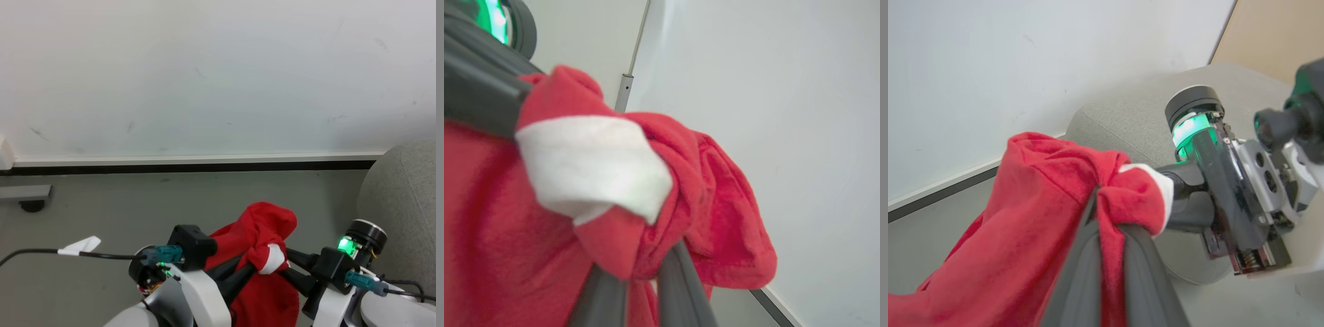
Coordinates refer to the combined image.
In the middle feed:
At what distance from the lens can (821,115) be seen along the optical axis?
454 millimetres

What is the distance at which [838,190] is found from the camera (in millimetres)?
440

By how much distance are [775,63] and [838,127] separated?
0.612 ft

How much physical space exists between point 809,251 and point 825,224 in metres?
0.07

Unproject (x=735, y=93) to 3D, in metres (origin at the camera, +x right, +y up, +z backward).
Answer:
(0.176, 0.168, -0.562)

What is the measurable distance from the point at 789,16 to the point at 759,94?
0.518ft

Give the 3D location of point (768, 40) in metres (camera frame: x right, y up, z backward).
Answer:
(0.231, 0.270, -0.512)

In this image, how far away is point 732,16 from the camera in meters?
0.56

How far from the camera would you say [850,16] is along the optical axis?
0.41 m

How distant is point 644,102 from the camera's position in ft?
2.82

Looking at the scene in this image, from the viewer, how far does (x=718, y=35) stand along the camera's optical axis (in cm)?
58.9

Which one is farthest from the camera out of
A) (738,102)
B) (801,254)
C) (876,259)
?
(738,102)

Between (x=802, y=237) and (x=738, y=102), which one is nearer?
(x=802, y=237)

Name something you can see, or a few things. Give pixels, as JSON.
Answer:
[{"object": "cloth", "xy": [470, 227]}]

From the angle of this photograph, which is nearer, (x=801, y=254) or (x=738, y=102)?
(x=801, y=254)

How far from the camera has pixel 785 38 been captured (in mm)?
489

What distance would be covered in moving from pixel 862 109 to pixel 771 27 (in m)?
0.25

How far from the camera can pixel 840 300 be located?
0.43 meters
